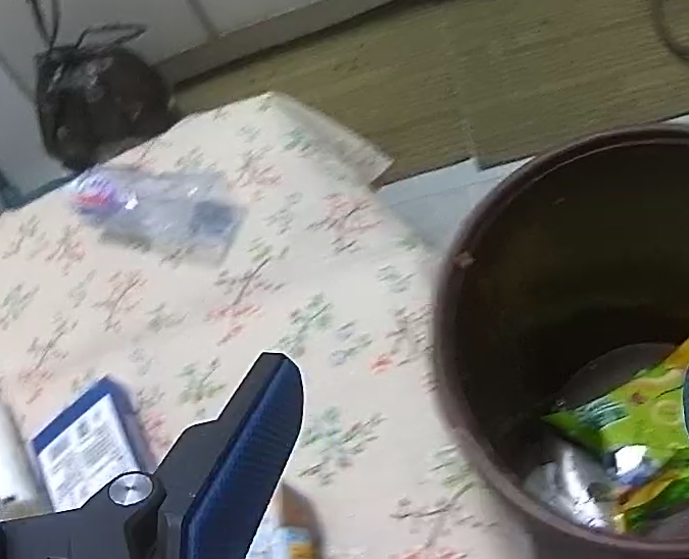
Checking the point at x=87, y=315 against the point at x=536, y=70, the one with less depth is the point at x=87, y=315.
In camera coordinates, the point at x=62, y=175 has a depth of 98 centimeters.
Measured from the camera, the closer of the point at x=340, y=341 and the point at x=431, y=354 is the point at x=431, y=354.
The actual distance between the point at x=87, y=315 and the point at x=633, y=470 is close to 44 centimeters.
Between the point at x=628, y=310 and the point at x=633, y=470, the one lying at greater depth is the point at x=628, y=310.
Measured in 3D, the distance from the point at x=340, y=341 to the point at x=431, y=354 is 8 centimeters.
